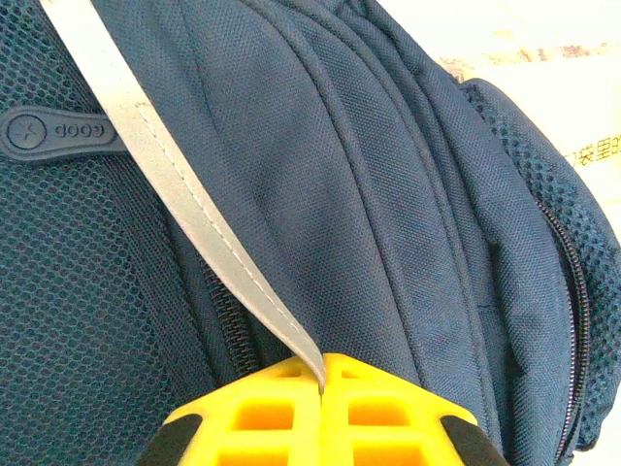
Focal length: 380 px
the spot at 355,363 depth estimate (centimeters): 8
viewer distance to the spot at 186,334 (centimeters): 10
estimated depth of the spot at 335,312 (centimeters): 10
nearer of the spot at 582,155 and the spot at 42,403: spot at 42,403
